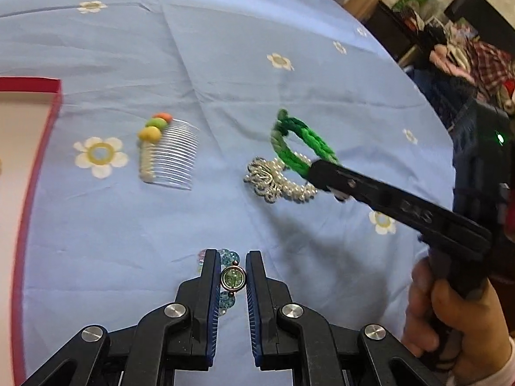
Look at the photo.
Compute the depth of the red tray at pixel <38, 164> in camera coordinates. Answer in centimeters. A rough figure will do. about 18 cm
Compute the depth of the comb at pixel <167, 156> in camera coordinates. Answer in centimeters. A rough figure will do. about 24 cm
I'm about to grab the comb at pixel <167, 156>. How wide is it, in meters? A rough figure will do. about 0.05 m
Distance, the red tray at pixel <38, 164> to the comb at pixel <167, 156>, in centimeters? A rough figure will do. about 12 cm
